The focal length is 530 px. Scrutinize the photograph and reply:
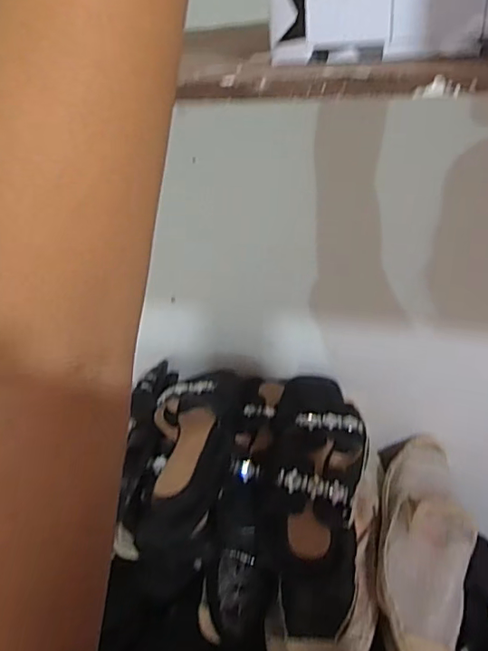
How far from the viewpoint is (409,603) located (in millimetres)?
540

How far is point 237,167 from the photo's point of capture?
0.667m

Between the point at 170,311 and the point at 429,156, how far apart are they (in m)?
0.408

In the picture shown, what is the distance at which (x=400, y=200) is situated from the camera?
0.568 metres

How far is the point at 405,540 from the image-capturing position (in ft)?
1.929

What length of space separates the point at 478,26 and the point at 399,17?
33mm

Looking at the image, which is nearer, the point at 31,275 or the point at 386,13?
the point at 31,275

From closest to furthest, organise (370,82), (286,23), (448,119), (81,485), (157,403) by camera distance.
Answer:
(81,485)
(370,82)
(286,23)
(448,119)
(157,403)

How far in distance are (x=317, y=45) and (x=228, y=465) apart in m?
0.486

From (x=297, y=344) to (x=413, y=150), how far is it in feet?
1.029

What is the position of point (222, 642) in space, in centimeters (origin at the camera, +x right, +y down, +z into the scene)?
(-2.3, 34.2, 58.1)

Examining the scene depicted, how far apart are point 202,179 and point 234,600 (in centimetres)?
50.2

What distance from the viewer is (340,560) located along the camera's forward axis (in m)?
0.573

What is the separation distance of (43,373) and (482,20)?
0.735 ft

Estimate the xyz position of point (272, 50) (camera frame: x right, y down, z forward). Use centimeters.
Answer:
(1.4, -13.1, 24.7)

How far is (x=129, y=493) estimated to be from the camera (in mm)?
610

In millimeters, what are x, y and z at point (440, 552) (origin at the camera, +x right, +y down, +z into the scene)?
(212, 245, 570)

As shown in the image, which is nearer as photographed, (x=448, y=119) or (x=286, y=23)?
(x=286, y=23)

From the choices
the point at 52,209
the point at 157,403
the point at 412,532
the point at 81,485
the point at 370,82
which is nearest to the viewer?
the point at 52,209

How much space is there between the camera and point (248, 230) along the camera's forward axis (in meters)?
0.706

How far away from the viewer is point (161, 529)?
56.4 centimetres

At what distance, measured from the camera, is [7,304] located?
130mm

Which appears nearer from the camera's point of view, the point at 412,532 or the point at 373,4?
the point at 373,4
